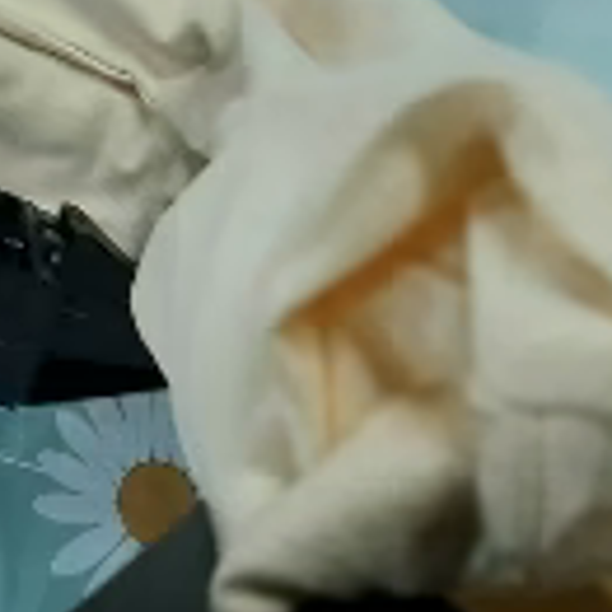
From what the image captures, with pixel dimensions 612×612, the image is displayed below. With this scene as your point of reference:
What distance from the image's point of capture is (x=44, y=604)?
47.9 cm

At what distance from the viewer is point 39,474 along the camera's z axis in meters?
0.475

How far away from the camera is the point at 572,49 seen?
383 millimetres

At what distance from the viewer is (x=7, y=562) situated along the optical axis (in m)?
0.484

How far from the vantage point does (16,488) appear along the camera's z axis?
47.9 centimetres

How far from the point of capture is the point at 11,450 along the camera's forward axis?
1.571ft

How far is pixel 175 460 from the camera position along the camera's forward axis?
1.480 feet
